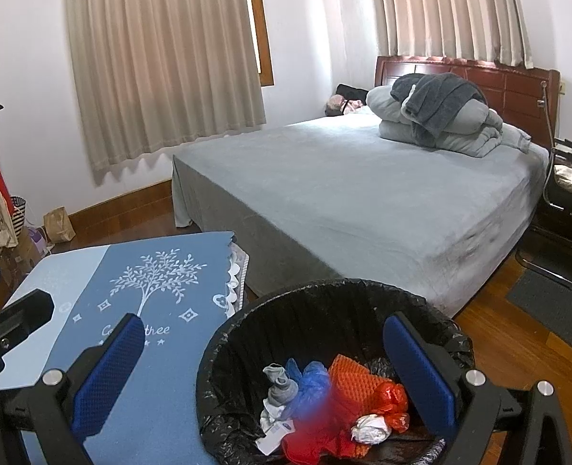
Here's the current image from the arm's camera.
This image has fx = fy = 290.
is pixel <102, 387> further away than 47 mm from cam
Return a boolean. True
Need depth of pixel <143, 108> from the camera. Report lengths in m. 1.862 m from the camera.
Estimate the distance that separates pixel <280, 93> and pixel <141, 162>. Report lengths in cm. Somewhere around 141.5 cm.
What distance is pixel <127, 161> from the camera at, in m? Pixel <127, 161> sits about 2.025 m away.
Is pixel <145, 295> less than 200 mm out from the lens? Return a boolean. False
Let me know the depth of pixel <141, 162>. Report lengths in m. Maybe 2.089 m.
